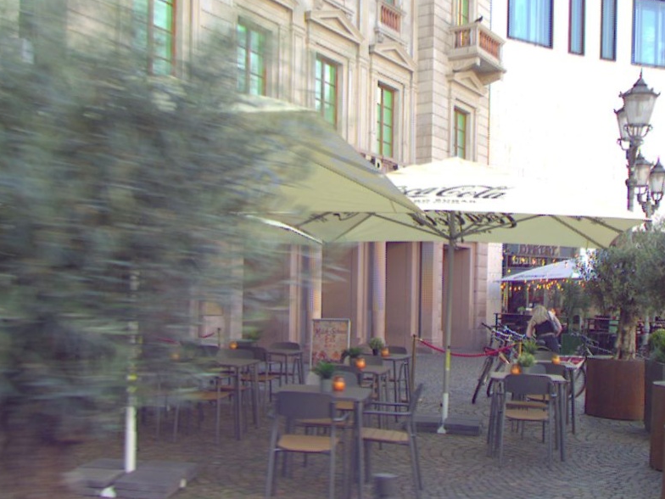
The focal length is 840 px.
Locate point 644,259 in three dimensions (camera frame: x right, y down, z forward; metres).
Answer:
(2.92, 0.09, 7.88)

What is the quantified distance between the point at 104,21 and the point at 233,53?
32 cm

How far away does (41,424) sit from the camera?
9113 mm

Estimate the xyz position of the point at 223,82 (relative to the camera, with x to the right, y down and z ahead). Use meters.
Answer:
(-0.27, -0.40, 2.15)

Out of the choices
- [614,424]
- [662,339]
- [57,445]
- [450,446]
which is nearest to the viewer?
[57,445]

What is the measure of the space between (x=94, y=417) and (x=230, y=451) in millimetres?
2446

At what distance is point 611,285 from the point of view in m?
11.3

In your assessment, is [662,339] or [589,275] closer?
[662,339]

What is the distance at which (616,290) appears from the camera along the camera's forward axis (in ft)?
36.2

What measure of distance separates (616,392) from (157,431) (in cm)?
597

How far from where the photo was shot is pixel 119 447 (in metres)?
7.82

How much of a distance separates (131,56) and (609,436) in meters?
8.19

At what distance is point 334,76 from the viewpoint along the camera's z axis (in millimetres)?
2102

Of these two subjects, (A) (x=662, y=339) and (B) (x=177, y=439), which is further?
(A) (x=662, y=339)

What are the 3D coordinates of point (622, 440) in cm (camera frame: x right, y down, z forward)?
(311, 198, 890)

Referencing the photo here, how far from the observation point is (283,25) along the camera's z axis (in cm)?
166

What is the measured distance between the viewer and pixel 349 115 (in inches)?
85.6

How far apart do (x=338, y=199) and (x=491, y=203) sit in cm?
147

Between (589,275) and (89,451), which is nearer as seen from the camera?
(89,451)

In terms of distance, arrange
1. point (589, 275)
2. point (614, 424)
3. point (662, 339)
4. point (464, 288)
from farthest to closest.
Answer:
point (464, 288)
point (589, 275)
point (614, 424)
point (662, 339)

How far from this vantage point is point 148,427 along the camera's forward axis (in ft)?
29.7

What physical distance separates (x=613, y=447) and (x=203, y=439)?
4214 mm

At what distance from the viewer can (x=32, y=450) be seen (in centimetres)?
713
